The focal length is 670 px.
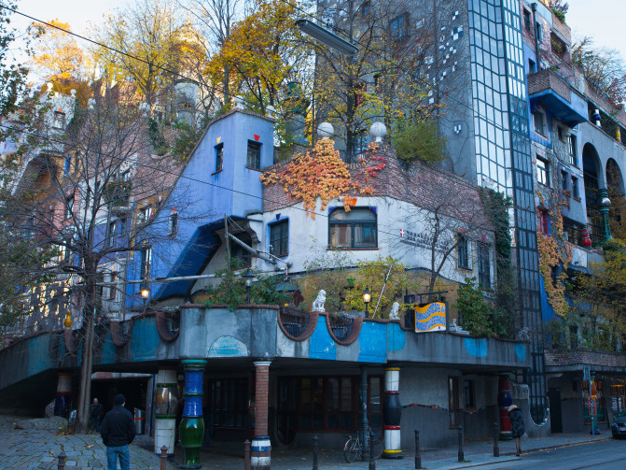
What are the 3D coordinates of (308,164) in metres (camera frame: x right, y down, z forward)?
(-0.17, -2.83, 27.26)

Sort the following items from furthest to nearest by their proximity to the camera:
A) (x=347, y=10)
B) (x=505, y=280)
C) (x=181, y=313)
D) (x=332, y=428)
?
(x=347, y=10)
(x=505, y=280)
(x=332, y=428)
(x=181, y=313)

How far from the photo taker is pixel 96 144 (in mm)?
22917

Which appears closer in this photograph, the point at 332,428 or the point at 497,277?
the point at 332,428

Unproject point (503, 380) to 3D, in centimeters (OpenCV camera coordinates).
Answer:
(813, 621, 2840)

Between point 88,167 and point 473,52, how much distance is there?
19.4 m

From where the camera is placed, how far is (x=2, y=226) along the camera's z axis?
2437 cm

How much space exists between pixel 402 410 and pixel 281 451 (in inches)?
173

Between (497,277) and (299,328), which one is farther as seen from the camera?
(497,277)

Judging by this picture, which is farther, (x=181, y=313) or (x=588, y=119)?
(x=588, y=119)

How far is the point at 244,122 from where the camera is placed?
28.8 m

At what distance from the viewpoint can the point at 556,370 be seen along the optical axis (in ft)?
101

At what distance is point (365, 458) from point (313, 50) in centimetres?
2358

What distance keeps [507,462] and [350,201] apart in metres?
11.4

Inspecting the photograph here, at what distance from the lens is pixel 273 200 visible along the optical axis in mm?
28422

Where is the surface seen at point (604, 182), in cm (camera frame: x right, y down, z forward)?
(1856, -333, 4166)

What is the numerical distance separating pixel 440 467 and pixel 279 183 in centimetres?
1396

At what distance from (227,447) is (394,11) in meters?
24.6

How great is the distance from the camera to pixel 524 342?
27225 millimetres

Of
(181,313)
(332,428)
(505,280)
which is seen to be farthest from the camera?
(505,280)

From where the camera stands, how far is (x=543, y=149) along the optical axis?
35.7 meters

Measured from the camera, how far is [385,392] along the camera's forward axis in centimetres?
2112

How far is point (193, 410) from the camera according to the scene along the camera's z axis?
58.8 feet
